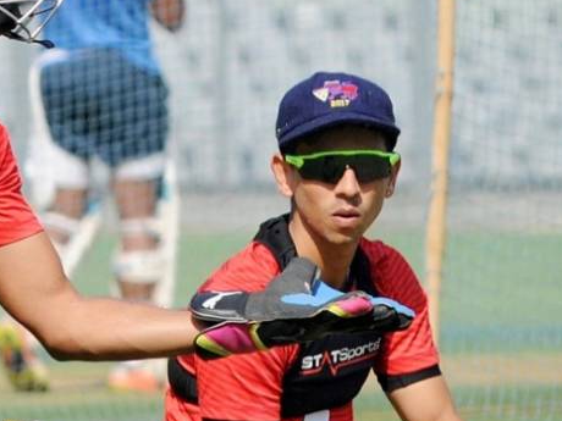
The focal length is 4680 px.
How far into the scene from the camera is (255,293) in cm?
968

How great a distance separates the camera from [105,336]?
10.5 meters

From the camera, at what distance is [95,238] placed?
145 ft

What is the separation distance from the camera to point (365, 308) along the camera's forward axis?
9482 millimetres

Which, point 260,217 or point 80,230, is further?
point 260,217

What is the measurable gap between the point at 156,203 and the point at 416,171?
14.6 meters

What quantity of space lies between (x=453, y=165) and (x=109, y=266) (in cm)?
1446

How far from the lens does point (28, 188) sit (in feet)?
119

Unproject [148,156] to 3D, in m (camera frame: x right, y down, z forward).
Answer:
(-0.77, -0.31, 27.08)

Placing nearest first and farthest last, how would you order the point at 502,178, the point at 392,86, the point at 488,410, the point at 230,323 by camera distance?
the point at 230,323, the point at 488,410, the point at 502,178, the point at 392,86

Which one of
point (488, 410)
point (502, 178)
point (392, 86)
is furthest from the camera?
point (392, 86)

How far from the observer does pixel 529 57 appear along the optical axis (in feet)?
77.4

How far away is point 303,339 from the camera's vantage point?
377 inches

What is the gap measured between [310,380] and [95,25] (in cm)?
1658

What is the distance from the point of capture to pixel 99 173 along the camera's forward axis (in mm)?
46412

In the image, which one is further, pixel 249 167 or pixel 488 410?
pixel 249 167

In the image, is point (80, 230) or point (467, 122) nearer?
point (467, 122)

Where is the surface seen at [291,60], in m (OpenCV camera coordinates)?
(0.09, -1.29, 40.25)

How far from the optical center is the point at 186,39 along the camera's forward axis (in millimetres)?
42181

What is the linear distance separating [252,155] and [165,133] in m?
13.5

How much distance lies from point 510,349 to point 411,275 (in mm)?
14408

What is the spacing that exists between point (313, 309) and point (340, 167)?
4.65 feet

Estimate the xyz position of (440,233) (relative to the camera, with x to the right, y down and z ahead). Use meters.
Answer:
(0.60, 0.09, 17.62)
